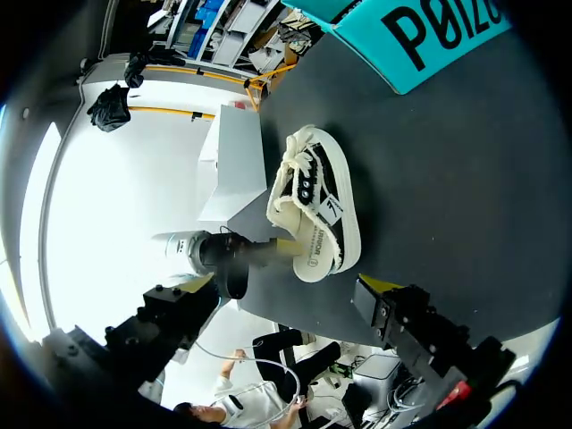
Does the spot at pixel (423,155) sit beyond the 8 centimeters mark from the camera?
yes
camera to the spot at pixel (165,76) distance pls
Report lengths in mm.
1354 millimeters
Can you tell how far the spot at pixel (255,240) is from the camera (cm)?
57.4 centimeters
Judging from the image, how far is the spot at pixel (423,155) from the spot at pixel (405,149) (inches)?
1.1 inches
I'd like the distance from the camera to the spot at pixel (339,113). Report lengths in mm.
303 millimeters
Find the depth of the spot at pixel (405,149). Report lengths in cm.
20.9 centimeters
